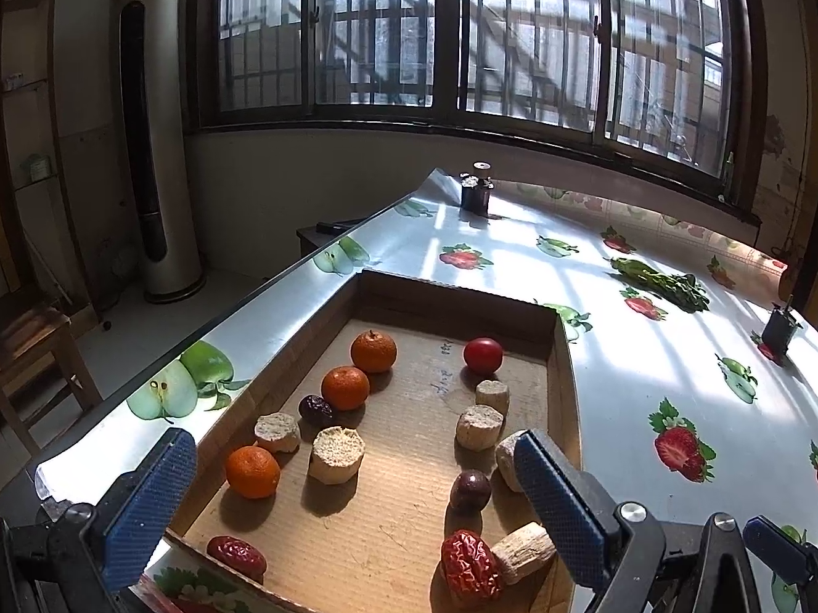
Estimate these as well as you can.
What's the actual width across the beige chunk at (338, 448), in centimetres? Format: JSON
Answer:
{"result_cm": 2.9}
Do you think the red date at (472, 573) or the beige chunk at (338, 448) is closer to the camera? Format: JSON
Answer:
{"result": "red date"}
When you look at this picture and think about how far things are from the camera, which would you say is nearer, the shallow brown cardboard tray or the red tomato? Format: JSON
Answer:
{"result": "shallow brown cardboard tray"}
